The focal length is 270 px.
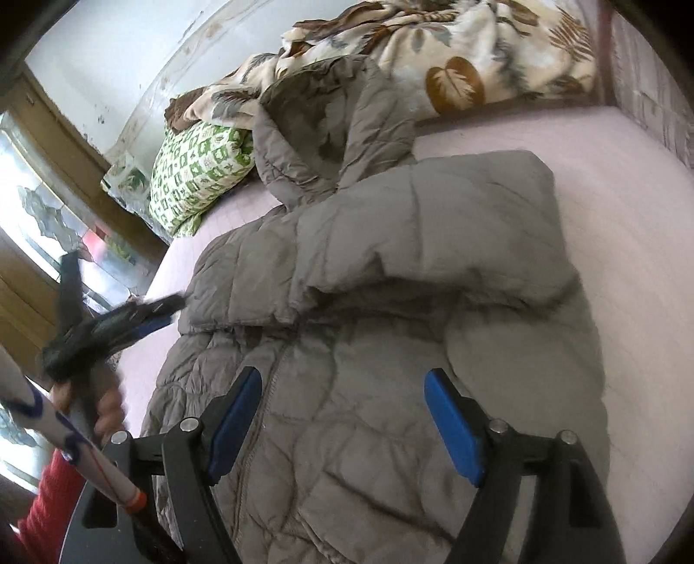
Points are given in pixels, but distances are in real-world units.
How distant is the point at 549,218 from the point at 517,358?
0.307ft

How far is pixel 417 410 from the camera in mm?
156

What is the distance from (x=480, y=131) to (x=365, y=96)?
0.205 metres

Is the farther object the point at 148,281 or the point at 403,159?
the point at 148,281

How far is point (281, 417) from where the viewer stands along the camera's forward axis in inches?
7.94

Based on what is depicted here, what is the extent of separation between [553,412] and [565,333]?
0.054 metres

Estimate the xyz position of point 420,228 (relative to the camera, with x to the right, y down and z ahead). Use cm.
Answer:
(4.7, -4.3, 15.2)

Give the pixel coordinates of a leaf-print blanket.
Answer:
(456, 57)

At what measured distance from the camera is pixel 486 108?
37.0cm

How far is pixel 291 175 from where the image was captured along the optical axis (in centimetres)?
37.5

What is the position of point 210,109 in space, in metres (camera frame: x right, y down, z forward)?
(-0.309, -0.444, 0.448)

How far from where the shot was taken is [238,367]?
0.264m

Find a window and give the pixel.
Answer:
(39, 217)

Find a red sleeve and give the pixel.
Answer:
[48, 499]

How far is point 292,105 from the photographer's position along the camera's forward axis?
14.54 inches

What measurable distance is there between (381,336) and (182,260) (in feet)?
2.189

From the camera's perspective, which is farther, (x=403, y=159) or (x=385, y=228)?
(x=403, y=159)

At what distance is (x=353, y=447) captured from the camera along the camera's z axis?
158mm

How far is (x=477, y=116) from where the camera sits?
0.369 m

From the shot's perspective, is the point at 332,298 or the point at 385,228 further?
the point at 332,298

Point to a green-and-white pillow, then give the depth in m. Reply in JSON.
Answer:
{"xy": [195, 174], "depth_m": 0.531}
